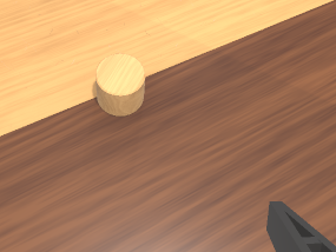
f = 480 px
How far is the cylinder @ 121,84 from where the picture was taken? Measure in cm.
Around 31.6 centimetres.

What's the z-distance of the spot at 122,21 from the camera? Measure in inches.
Looks like 14.9 inches.

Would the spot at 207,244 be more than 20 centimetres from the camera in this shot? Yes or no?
yes

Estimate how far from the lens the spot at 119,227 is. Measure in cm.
It's about 30.5 centimetres away.

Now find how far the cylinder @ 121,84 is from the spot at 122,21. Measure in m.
roughly 0.084 metres

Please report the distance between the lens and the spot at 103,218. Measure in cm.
The camera is 30.7 centimetres from the spot at 103,218.

